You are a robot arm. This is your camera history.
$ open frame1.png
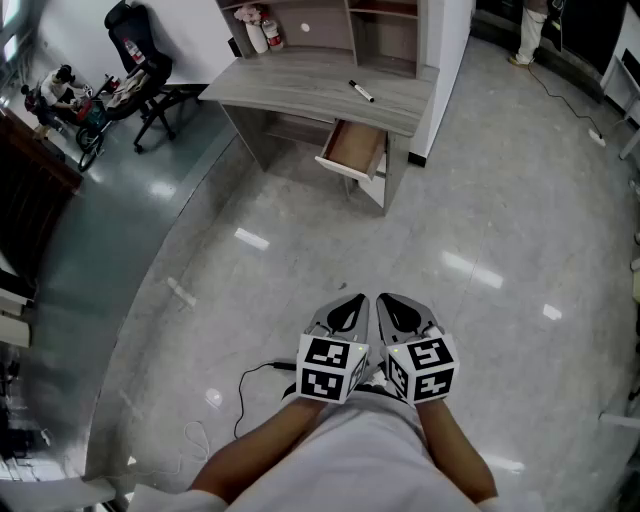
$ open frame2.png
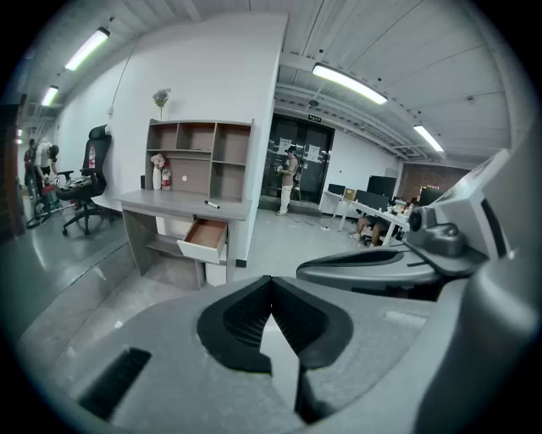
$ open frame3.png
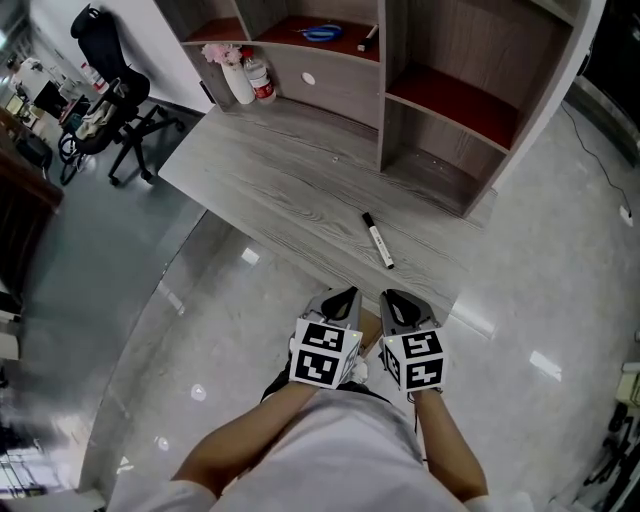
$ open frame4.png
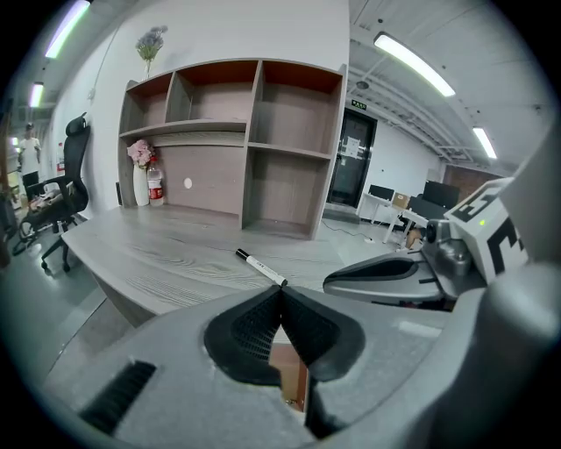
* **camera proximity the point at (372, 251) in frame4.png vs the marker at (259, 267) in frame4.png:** the marker at (259, 267) in frame4.png
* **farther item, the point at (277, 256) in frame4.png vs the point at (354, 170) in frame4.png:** the point at (354, 170) in frame4.png
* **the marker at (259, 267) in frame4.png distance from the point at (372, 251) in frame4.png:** 2.25 metres
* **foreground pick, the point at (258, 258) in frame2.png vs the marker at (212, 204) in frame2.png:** the marker at (212, 204) in frame2.png
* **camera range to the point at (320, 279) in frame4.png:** 0.28 metres
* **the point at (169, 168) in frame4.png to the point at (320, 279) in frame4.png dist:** 0.73 metres
